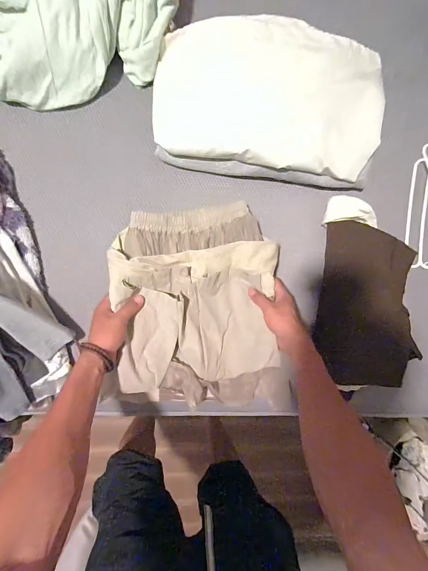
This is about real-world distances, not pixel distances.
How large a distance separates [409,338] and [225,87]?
0.618 m

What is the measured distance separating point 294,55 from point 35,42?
1.440ft

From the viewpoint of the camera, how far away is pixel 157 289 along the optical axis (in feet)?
1.718

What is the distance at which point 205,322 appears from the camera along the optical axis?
1.756 ft

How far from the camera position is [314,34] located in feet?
1.614

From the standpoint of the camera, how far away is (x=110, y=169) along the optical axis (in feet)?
2.052

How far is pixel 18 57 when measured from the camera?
44.7cm

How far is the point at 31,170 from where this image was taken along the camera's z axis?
22.89 inches

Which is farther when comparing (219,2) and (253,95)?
(219,2)

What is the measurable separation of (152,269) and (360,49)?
562mm

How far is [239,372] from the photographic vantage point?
21.97 inches

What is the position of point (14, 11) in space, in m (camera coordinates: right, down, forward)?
(-0.311, -0.427, 0.424)

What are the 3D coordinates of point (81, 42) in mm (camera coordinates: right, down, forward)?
(-221, -407, 455)

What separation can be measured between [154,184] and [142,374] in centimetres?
42.4

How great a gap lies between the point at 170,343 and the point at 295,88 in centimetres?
52.9

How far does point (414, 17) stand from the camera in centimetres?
58.9

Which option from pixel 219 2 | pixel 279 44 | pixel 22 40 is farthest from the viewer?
pixel 219 2

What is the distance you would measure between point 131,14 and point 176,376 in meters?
0.656

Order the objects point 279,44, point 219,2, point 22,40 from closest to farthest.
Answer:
point 22,40 → point 279,44 → point 219,2

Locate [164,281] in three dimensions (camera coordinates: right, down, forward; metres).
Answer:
(-0.094, -0.007, 0.520)

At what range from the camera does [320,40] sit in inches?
19.28

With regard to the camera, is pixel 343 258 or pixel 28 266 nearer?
pixel 28 266

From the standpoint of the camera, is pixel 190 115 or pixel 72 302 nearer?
pixel 190 115
